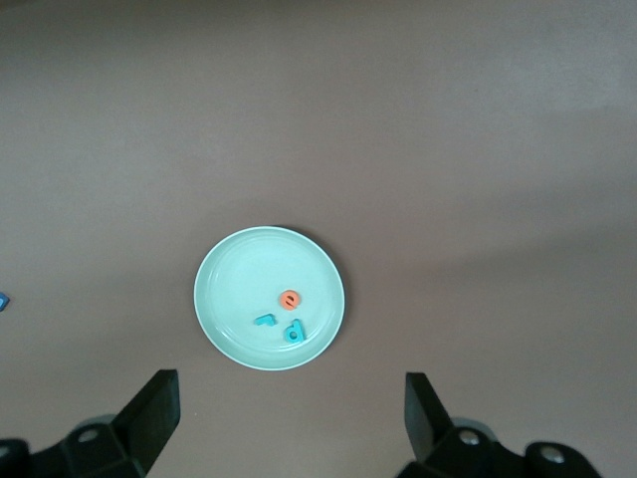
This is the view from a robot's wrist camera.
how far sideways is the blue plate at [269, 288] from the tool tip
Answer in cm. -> Left: 5.6 centimetres
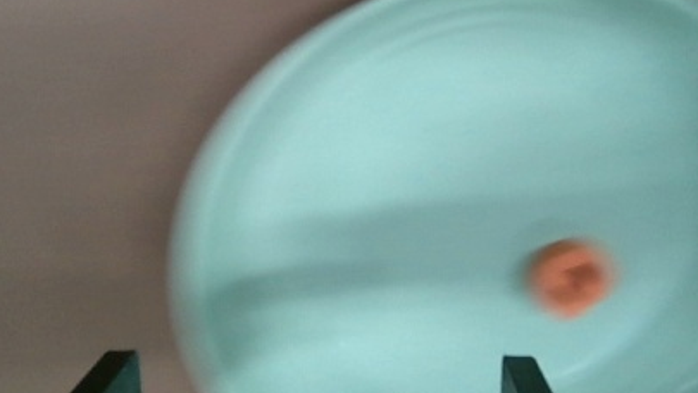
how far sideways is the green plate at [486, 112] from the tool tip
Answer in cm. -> Right: 4.8 centimetres
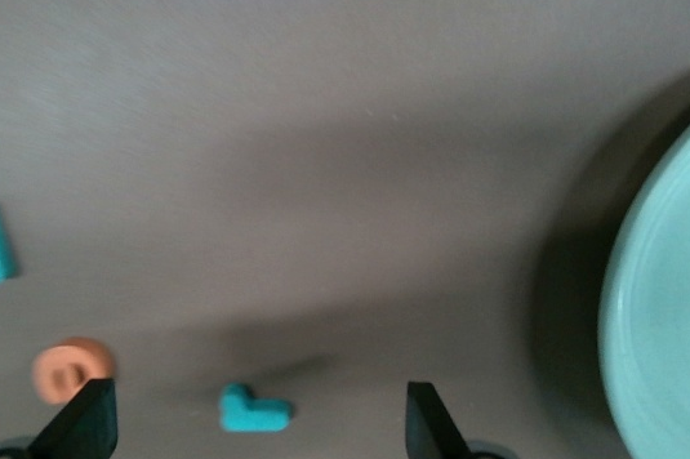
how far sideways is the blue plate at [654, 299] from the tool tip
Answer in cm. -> Right: 13.9 centimetres
